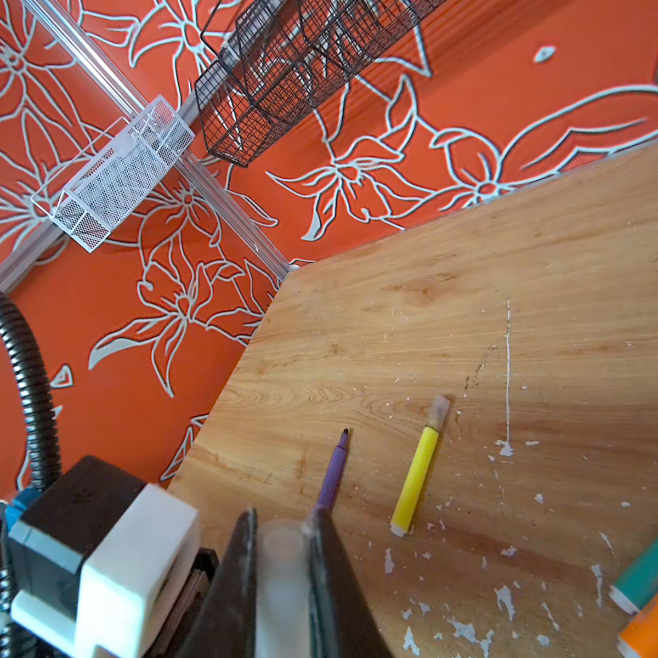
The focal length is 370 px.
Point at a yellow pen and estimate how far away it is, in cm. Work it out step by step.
Pixel: (430, 435)
Edge pixels: (397, 535), (441, 396)
Span in the image = √((441 - 397)² + (535 - 396)²) = 146 px
Real span ≈ 13.5 cm
Depth = focal length · real span / span in the image = 370 · 13.5 / 146 = 34.2 cm
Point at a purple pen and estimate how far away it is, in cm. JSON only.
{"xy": [331, 483], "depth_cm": 41.8}
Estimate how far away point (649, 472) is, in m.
0.250
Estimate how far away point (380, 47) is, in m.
0.476
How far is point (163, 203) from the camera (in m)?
0.800
